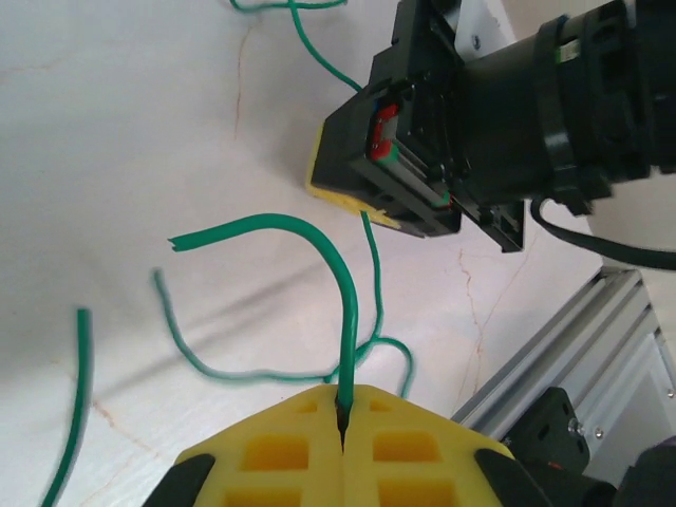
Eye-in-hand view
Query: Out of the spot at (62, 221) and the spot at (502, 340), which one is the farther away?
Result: The spot at (502, 340).
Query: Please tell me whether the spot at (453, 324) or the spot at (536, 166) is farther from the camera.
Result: The spot at (453, 324).
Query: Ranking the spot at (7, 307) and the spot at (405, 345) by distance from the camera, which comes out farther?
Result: The spot at (405, 345).
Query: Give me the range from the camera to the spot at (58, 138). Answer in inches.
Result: 7.0 inches.
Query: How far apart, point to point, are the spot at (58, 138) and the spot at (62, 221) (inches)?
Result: 1.4 inches.
